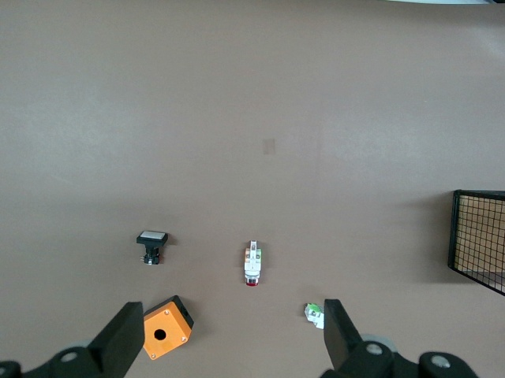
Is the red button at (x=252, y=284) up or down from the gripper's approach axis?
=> down
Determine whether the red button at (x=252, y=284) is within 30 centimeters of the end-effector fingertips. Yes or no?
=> no
